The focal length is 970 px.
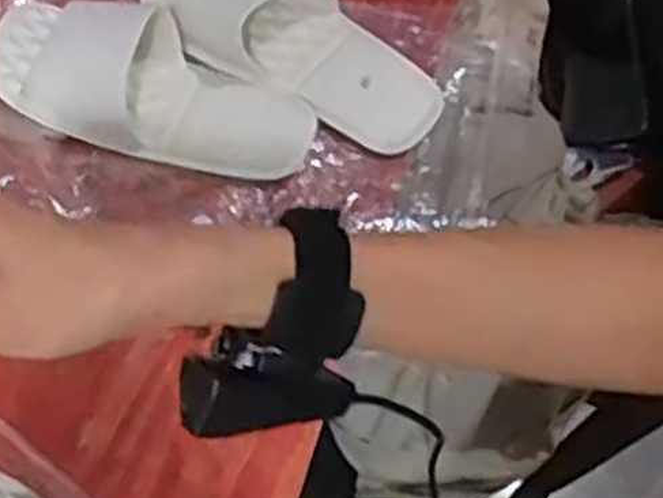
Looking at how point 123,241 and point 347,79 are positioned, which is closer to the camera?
point 123,241

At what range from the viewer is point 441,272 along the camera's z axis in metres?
0.361

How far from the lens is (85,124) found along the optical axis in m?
0.654

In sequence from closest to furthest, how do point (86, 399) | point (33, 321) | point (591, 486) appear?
point (33, 321) < point (86, 399) < point (591, 486)

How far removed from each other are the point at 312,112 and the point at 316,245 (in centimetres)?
34.1

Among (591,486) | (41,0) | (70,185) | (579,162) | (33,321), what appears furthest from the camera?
(591,486)

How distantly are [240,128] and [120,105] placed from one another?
0.085 meters

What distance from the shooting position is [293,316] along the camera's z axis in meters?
0.370

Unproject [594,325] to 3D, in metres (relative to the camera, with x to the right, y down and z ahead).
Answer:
(0.099, 0.029, 0.379)

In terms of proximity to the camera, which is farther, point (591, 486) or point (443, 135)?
point (591, 486)

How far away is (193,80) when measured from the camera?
2.276 feet

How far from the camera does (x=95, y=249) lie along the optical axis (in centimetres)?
33.1

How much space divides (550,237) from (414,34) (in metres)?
0.396

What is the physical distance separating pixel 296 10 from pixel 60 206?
0.817 feet

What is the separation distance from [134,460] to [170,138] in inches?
9.13

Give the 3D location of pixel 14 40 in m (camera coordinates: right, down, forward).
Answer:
(-0.228, -0.150, 0.684)

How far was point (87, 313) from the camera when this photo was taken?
1.100ft

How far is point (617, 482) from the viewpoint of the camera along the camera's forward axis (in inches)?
46.46

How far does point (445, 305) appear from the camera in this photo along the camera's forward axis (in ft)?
1.208

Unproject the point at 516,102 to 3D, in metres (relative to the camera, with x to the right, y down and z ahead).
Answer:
(0.147, -0.116, 0.795)

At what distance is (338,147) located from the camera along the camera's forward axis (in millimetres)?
697

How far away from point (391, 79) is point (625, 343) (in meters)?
0.383

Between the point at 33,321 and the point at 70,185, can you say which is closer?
the point at 33,321
